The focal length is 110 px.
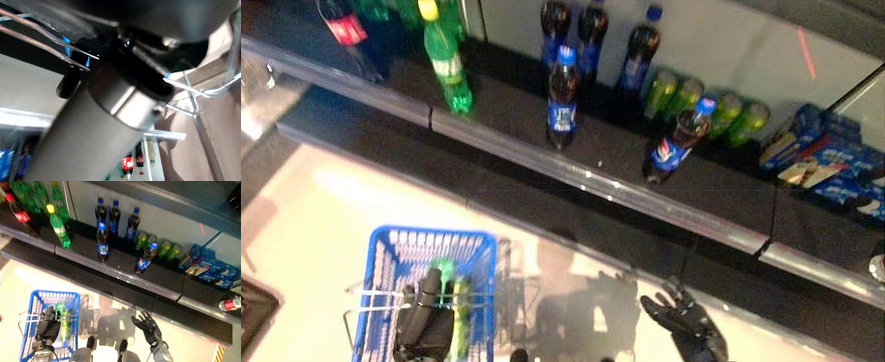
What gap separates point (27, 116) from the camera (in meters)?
0.358

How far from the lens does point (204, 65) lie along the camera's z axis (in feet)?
3.351

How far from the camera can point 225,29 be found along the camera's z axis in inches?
30.35

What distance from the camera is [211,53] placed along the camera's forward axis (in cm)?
96.1

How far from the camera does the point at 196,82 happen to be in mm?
1045
